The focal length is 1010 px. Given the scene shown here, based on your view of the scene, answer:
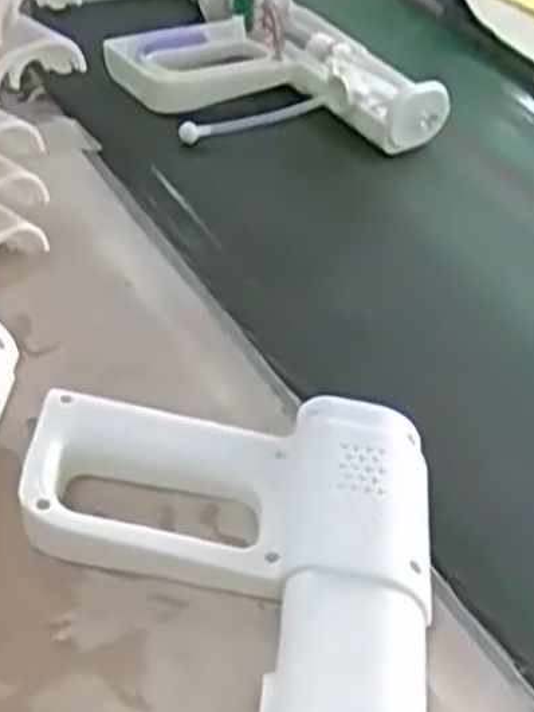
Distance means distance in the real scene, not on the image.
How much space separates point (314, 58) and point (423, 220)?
169mm

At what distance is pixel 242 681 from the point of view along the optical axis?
0.402 meters

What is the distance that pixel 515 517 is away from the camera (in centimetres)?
68.9

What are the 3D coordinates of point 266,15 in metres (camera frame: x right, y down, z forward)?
(-0.001, -0.281, 0.859)

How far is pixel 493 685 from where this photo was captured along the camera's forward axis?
0.413m

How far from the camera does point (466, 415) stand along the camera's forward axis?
68.2 centimetres

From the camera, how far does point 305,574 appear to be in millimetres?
413

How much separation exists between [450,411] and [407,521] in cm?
25.3

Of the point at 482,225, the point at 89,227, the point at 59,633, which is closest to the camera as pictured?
the point at 59,633

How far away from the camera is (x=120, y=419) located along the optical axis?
472mm

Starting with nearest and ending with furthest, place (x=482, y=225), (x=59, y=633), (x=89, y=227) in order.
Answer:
(x=59, y=633) → (x=89, y=227) → (x=482, y=225)

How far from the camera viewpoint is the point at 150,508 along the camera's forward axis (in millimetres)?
462

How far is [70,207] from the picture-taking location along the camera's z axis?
611mm

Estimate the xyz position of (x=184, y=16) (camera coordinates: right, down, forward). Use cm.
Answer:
(-6.8, -27.9, 85.7)

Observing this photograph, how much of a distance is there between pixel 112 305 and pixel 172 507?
137 millimetres

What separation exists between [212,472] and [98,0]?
0.548 metres

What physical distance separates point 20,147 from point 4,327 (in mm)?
102

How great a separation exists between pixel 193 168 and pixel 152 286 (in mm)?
168

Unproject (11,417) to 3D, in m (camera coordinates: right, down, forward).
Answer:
(-0.127, 0.031, 0.501)

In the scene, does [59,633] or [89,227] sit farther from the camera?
[89,227]

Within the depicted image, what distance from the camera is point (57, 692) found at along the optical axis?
1.284 ft

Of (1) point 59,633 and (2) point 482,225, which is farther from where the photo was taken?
(2) point 482,225
